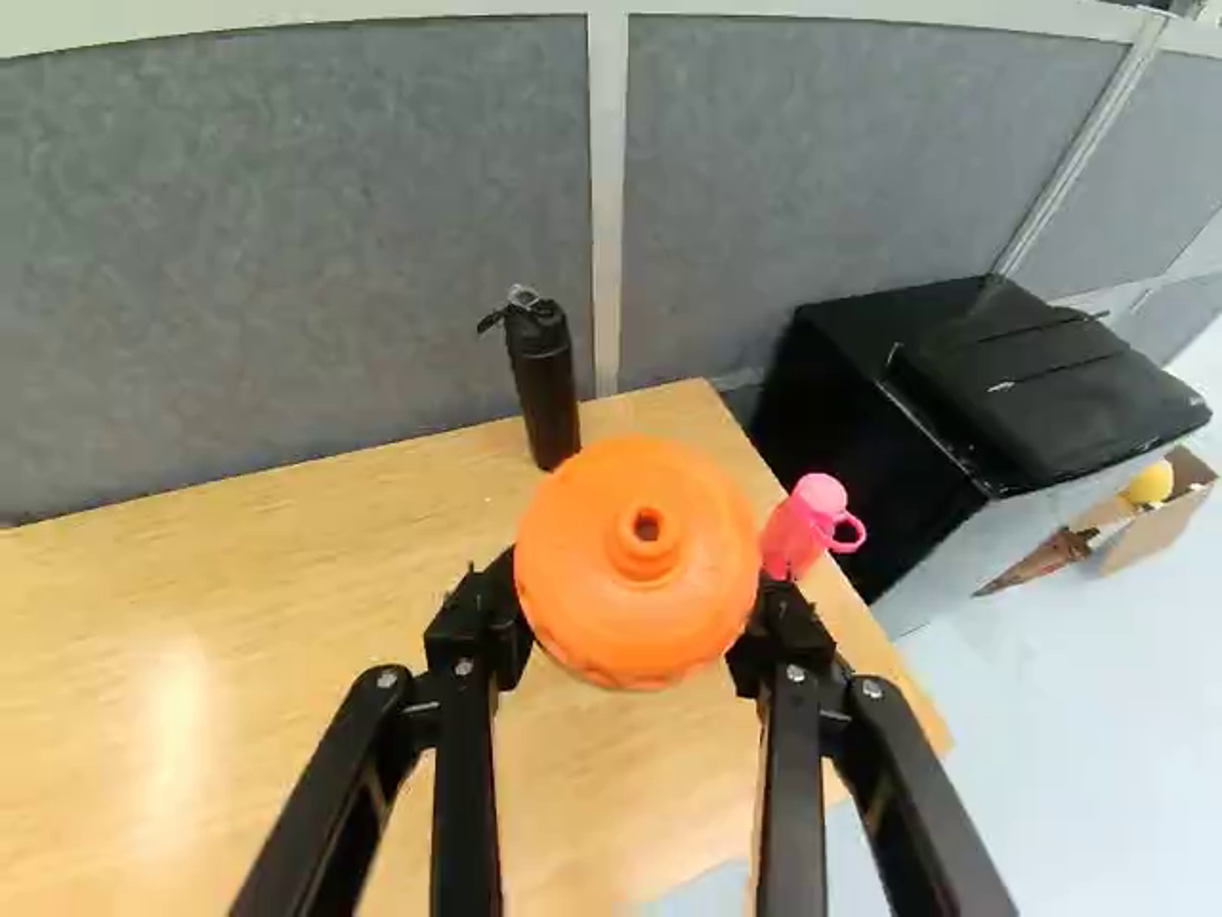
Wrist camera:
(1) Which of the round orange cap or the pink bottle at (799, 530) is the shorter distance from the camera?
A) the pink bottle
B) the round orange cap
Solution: B
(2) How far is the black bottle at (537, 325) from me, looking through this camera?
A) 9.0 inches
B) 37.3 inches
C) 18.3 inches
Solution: C
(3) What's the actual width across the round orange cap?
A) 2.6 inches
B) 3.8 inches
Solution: A
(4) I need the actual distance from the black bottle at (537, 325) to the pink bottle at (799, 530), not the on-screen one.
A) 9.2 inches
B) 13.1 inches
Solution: B
